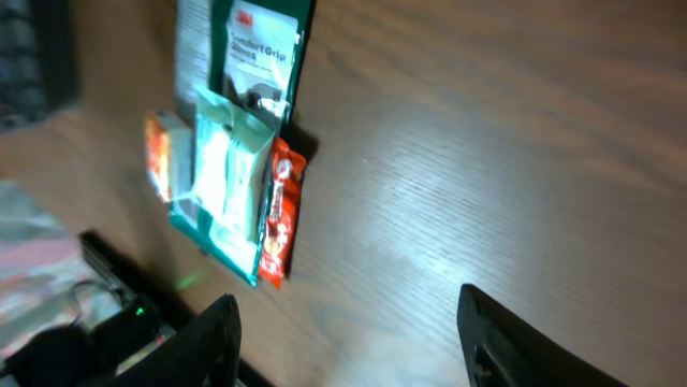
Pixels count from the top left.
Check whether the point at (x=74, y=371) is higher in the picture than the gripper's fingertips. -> no
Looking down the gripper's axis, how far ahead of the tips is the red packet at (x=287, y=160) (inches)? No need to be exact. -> 7
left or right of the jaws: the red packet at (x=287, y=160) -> left
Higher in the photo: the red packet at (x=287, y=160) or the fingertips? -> the red packet at (x=287, y=160)
